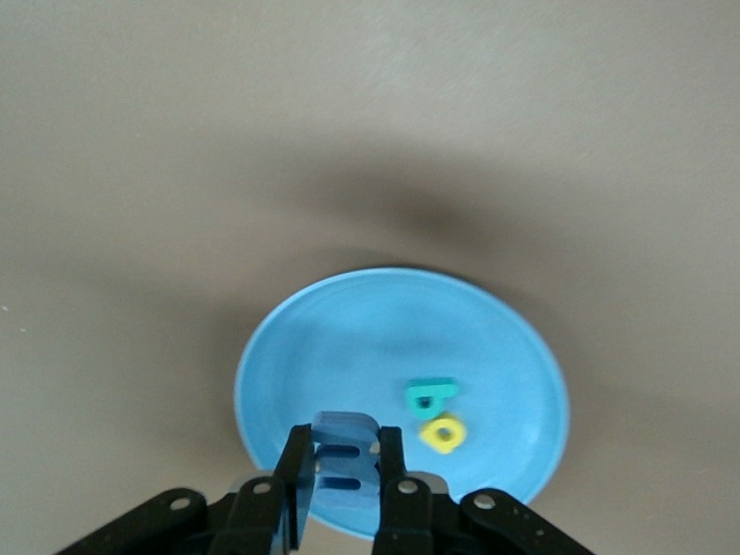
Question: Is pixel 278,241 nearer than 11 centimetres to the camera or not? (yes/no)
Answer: no

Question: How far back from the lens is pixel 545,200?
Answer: approx. 23.7 centimetres

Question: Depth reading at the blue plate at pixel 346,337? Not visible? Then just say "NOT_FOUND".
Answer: approx. 27.2 centimetres

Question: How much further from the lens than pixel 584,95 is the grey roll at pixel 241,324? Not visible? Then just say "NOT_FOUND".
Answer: NOT_FOUND

